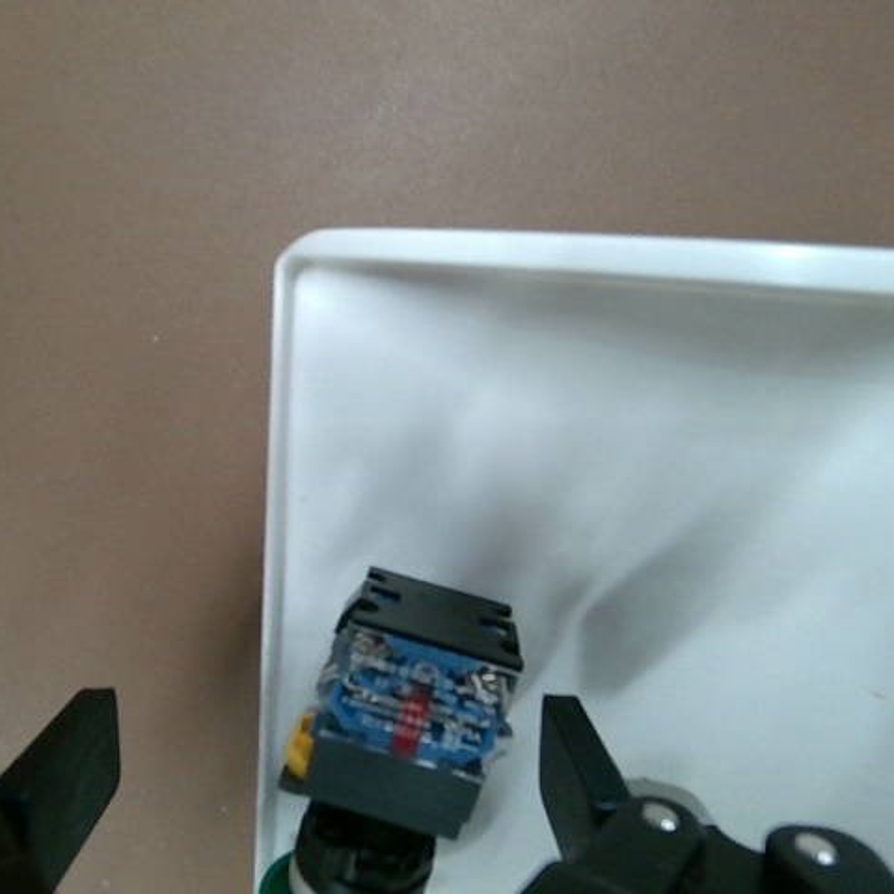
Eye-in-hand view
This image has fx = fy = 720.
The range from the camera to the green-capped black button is 145 mm.
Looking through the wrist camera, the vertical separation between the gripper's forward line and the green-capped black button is 10 mm up.
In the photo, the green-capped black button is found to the right of the gripper.
